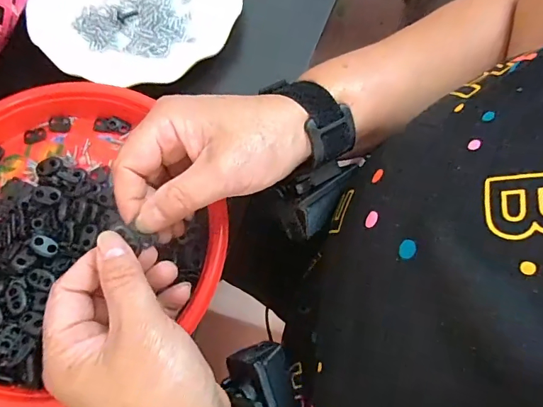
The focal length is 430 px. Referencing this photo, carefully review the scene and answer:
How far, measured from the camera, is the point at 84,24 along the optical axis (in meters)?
0.378

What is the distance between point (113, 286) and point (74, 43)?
26.3cm

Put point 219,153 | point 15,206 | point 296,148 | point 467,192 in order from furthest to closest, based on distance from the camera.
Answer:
point 15,206 → point 296,148 → point 219,153 → point 467,192

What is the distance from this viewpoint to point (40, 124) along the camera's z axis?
13.86 inches

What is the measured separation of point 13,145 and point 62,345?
221mm

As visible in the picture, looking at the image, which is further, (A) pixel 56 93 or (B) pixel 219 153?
(A) pixel 56 93

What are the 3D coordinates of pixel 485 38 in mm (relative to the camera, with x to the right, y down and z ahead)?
(148, -115, 309)

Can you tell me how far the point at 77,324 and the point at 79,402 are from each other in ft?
0.123

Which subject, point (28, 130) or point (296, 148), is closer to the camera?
point (296, 148)

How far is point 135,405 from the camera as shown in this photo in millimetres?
187

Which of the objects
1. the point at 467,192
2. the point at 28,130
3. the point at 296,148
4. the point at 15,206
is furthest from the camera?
the point at 28,130

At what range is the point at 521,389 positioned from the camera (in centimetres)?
16.4

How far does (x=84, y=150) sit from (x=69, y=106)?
0.040 m

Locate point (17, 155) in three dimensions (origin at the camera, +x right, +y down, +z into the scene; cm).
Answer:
(-21.3, -4.0, 34.5)

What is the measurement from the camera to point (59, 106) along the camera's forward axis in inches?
13.68

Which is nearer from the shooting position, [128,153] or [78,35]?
[128,153]

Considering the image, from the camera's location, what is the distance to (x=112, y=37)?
0.379m

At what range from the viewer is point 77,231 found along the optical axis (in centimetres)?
30.8

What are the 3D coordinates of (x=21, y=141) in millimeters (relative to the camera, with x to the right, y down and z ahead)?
(-212, -52, 350)

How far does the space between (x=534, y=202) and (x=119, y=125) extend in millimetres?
300

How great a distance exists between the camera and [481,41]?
0.308 meters

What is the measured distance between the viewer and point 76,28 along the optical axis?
0.377 metres

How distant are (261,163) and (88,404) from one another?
14.5 cm
